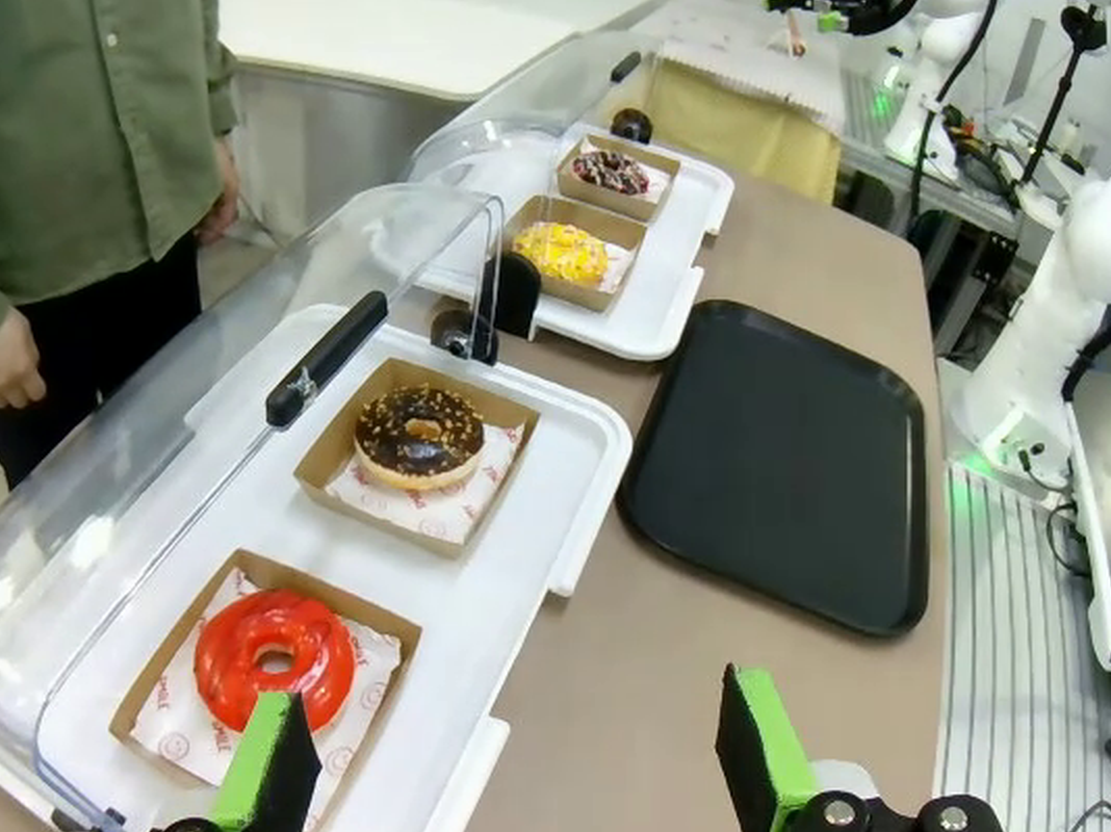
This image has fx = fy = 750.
**Question:** The small brown cardboard dish @ <329, 454> doesn't move. Which direction in the frame, up or down, does the red donut @ <279, 620> have to travel to reach it?
**Answer:** Up.

**Question:** Relative to the small brown cardboard dish @ <329, 454>, is the white paper @ <177, 729> up or down in the image?
**Answer:** Down.

**Question:** The black tray @ <774, 475> is fixed in place; which horizontal direction should the small brown cardboard dish @ <329, 454> be shifted to reach it?
**Answer:** Right.

**Question:** Horizontally in the image, is the white paper @ <177, 729> on the left or the right of the black tray @ <774, 475>?
**Answer:** Left.

**Question:** Horizontal direction for moving the black tray @ <774, 475> to the chocolate donut @ <419, 433>? (left/right)
**Answer:** Left.

**Question:** To reach the red donut @ <279, 620>, which way would the black tray @ <774, 475> need to slide across the image, right or left?
**Answer:** Left.

**Question:** Image-space vertical direction needed to move the white paper @ <177, 729> onto the chocolate donut @ <419, 433>: up or down?
**Answer:** Up.

**Question:** camera-relative depth of the black tray @ <774, 475> versus the white paper @ <177, 729>: closer or farther?
**Answer:** Farther.

